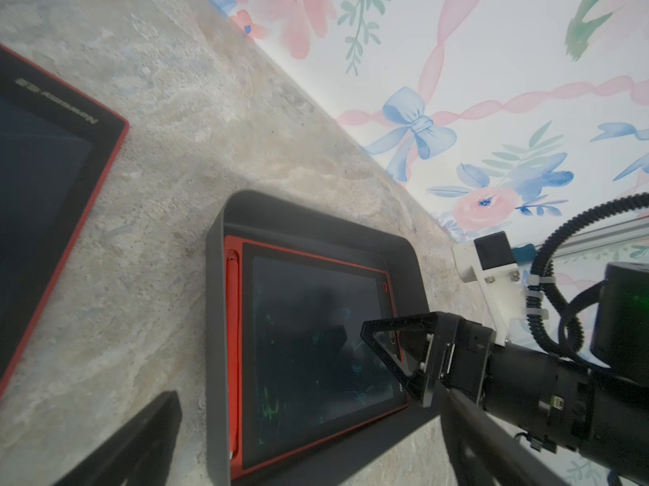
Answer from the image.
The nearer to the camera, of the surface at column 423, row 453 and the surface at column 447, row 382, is the surface at column 447, row 382.
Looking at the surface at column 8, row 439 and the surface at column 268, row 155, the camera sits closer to the surface at column 8, row 439.
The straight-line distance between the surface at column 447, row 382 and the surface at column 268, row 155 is 10 in.
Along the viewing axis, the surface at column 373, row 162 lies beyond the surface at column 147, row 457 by 15 in.
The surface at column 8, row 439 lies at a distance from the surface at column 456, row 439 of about 7 in.
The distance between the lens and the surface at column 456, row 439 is 3 in.
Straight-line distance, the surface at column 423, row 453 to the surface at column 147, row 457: 13 in.
